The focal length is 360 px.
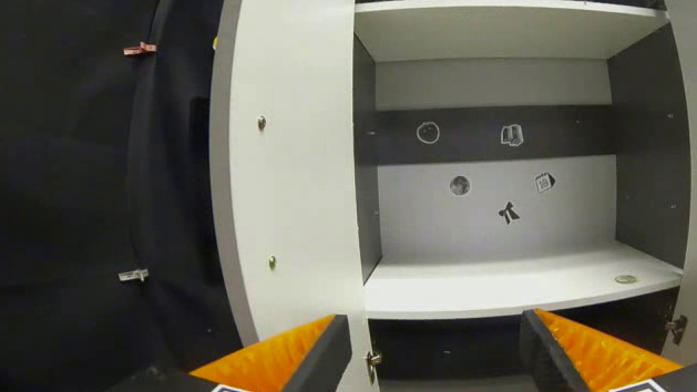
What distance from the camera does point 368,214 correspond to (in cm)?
61.0

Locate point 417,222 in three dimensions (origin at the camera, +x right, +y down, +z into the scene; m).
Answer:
(0.135, 0.061, 0.699)

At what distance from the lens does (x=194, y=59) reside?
0.929 metres

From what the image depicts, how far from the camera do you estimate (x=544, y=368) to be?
10.1 centimetres

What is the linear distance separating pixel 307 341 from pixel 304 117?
0.672ft

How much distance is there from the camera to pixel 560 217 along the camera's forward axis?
2.062 ft

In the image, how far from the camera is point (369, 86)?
0.621m

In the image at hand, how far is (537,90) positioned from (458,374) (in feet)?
2.096

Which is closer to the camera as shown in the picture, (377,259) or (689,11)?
(689,11)

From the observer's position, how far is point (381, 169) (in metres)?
0.702

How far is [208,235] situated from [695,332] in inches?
43.99

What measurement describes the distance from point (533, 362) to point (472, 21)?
514 mm

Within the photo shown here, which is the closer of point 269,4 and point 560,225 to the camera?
point 269,4

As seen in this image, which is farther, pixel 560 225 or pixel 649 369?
pixel 560 225

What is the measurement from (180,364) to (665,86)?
1.488 m

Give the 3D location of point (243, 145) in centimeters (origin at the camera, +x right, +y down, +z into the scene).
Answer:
(-6.2, -3.1, 19.7)

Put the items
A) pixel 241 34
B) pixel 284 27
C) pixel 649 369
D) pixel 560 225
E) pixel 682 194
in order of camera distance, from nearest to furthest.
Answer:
pixel 649 369 → pixel 241 34 → pixel 284 27 → pixel 682 194 → pixel 560 225

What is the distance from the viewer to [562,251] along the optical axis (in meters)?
0.579

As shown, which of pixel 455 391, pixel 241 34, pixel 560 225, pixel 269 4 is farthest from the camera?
pixel 560 225

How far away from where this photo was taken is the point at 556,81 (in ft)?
1.953

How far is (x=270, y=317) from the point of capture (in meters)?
0.217

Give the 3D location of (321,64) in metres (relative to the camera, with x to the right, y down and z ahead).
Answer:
(-0.030, -0.140, 0.317)

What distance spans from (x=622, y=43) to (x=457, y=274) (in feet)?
1.851
